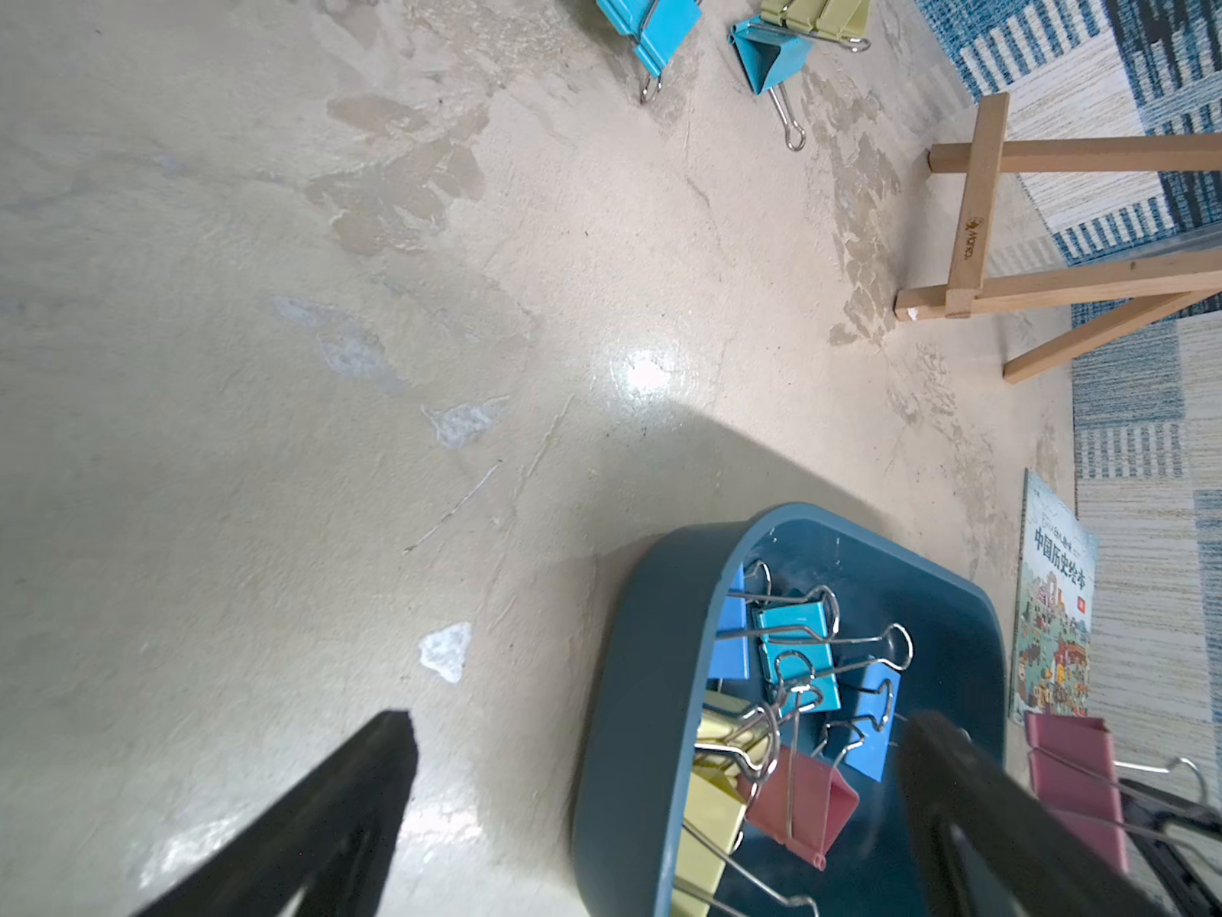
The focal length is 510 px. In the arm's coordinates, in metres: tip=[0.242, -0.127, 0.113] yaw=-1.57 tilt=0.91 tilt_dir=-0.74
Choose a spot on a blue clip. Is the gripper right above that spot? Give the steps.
Blue clip: pixel (771, 52)
Spot straight below the gripper: (472, 646)
Gap right in the image: about 0.135 m
Gap up in the image: about 0.272 m
Image right, in the arm's axes = (cos(yaw), sin(yaw)) = (cos(-1.57), sin(-1.57)) = (0.001, -1.000)
Image up, in the arm's axes = (-sin(yaw), cos(yaw)) = (1.000, 0.001)
Move = gap right * image right + gap up * image up = 0.135 * (0.001, -1.000) + 0.272 * (1.000, 0.001) = (0.272, -0.135) m
Goal = tip + move = (0.242, -0.127) + (0.272, -0.135) = (0.514, -0.262) m
Distance to move = sqrt(0.272^2 + (-0.135)^2) = 0.304 m
Lined up (within 0.02 m)? 0.304 >= 0.02, so no
